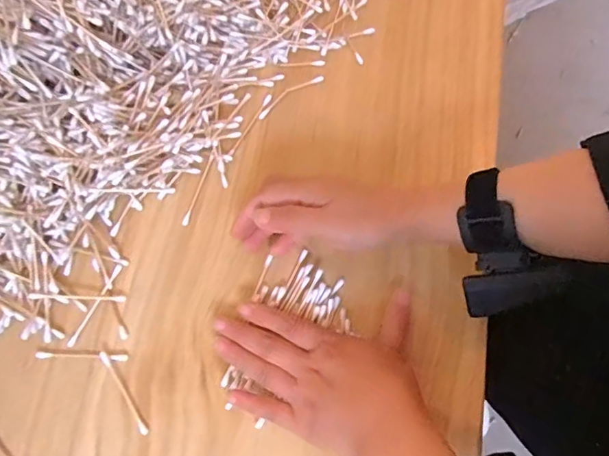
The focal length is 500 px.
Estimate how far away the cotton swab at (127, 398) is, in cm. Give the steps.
Opposite edges: (103, 351), (148, 434)
Physical size ≈ 7.2 cm
Apparent size = √((148 - 103)² + (434 - 351)²) = 94 px
Distance = focal length · physical size / apparent size = 500 · 7.2 / 94 = 38.3 cm
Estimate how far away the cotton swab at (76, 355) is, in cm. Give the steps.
Opposite edges: (34, 353), (129, 356)
Physical size ≈ 7.4 cm
Apparent size = √((129 - 34)² + (356 - 353)²) = 95 px
Distance = focal length · physical size / apparent size = 500 · 7.4 / 95 = 38.9 cm
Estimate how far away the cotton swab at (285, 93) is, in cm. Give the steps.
Opposite edges: (258, 117), (323, 76)
Physical size ≈ 7.0 cm
Apparent size = √((323 - 258)² + (117 - 76)²) = 77 px
Distance = focal length · physical size / apparent size = 500 · 7.0 / 77 = 45.5 cm
